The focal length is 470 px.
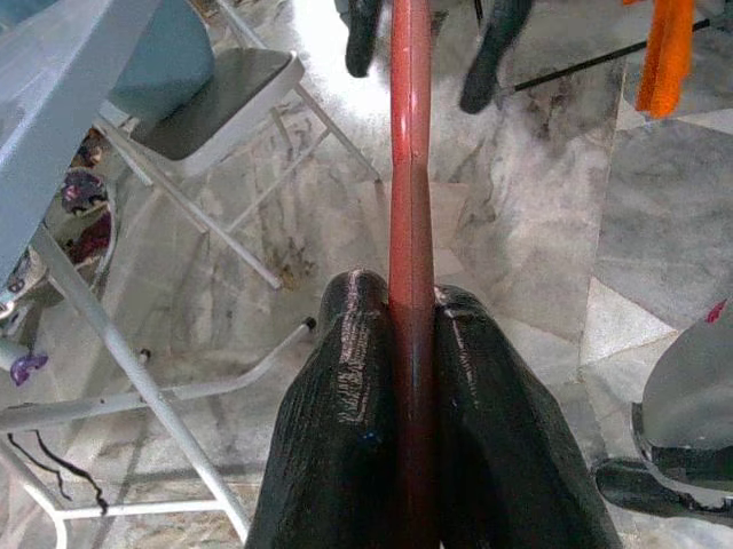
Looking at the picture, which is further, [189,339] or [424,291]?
[189,339]

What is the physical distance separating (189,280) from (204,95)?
529 mm

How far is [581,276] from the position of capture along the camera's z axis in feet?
3.063

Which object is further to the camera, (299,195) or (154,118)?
(299,195)

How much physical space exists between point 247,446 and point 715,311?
34.52 inches

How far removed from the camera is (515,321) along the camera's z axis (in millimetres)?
923

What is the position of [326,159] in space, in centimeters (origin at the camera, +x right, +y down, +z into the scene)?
(-13.4, -34.4, 142.3)

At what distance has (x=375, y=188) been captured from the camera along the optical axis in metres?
1.275

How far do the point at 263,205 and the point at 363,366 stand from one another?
54.97 inches

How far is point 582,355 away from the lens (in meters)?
0.846

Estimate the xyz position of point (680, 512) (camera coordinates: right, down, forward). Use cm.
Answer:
(41.9, 32.7, 62.6)

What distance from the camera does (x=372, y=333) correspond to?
70 millimetres

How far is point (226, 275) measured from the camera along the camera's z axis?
129.0cm

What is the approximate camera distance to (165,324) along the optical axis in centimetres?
127.0

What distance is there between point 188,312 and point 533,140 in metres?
1.021

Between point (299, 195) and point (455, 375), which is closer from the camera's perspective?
point (455, 375)

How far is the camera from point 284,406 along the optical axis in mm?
65

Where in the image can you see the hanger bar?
(409, 137)
